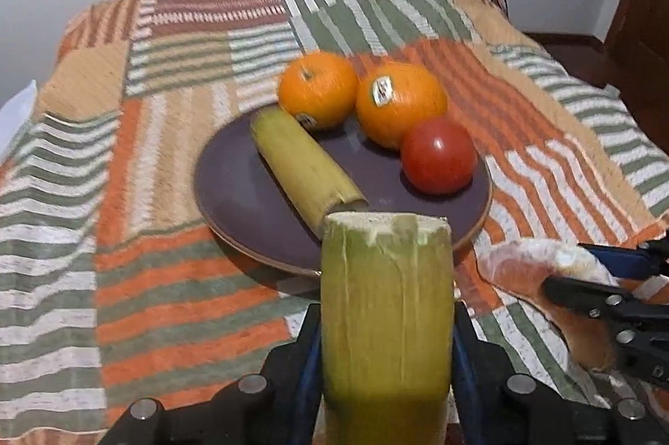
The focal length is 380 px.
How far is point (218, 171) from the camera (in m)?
0.219
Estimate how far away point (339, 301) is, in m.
0.092
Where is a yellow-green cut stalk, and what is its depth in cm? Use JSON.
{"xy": [308, 176], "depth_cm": 19.5}
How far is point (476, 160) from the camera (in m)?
0.255
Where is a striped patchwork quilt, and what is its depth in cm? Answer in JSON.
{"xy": [81, 289], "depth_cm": 16.8}
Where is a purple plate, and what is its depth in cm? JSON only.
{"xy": [240, 198], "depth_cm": 21.2}
